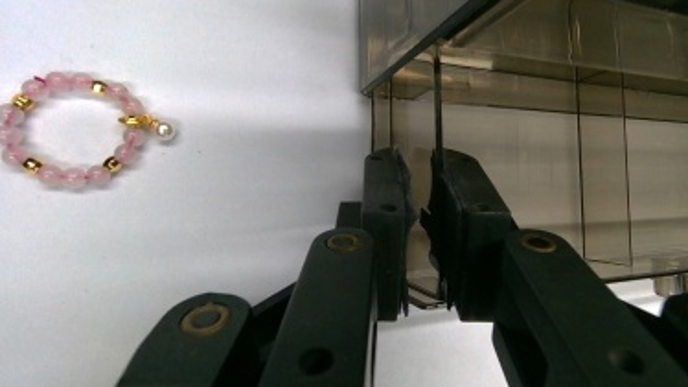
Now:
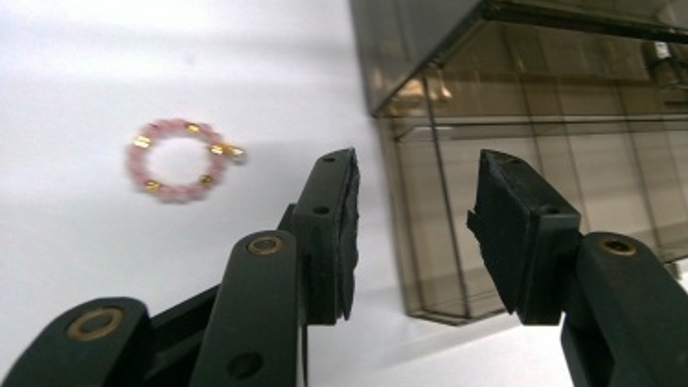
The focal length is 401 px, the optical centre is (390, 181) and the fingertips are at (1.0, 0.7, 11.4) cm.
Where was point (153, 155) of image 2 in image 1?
[36, 122]
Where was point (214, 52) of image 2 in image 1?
out of view
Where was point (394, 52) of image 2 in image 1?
[396, 16]
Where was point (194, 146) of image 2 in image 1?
[99, 114]
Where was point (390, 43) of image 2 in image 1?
[393, 6]
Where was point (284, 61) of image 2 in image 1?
[250, 5]
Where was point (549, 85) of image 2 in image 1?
[610, 79]
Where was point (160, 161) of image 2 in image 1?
[47, 131]
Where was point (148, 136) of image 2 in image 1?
[32, 93]
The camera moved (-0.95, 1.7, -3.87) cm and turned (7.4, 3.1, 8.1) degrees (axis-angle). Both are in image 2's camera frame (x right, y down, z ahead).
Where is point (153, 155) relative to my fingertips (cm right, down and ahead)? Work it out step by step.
In image 1: (36, 122)
Lens distortion: small
Corrected for the turn = (36, 122) rotated by (-7.4, -3.1, -8.1) degrees = (-5, 227)
Parallax in x = -5 - 153 = -158 px
Pixels from centre = -5 - 390 = -395 px
Depth = (focal length * move right - pixels from centre * move ahead) / parallax = (401 * (-0.95) - (-395) * (-3.87)) / (-158) = (-380.95 - 1528.65) / (-158) = -1909.6 / (-158) = 12.1 cm
Right of the camera = (x - centre x) * depth / focal length = (153 - 390) * 12.1 / 401 = -7.2 cm
Down from the camera = (y - centre y) * depth / focal length = (155 - 181) * 12.1 / 401 = -0.8 cm
Offset = (right, down, depth) - fingertips = (-7.2, -0.8, 12.1) - (1.0, 0.7, 11.4) = (-8.2, -1.5, 0.7) cm
Would closing now pinch that exact spot? no
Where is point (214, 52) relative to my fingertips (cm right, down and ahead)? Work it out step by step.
In image 1: out of view, so can't triangulate
Depth ≈ 13.9 cm
Right of the camera = (x - centre x) * depth / focal length = (214 - 390) * 13.9 / 401 = -6.1 cm
Down from the camera = (y - centre y) * depth / focal length = (52 - 181) * 13.9 / 401 = -4.5 cm
Offset = (right, down, depth) - fingertips = (-6.1, -4.5, 13.9) - (1.0, 0.7, 11.4) = (-7.1, -5.2, 2.5) cm
Would closing now pinch that exact spot? no
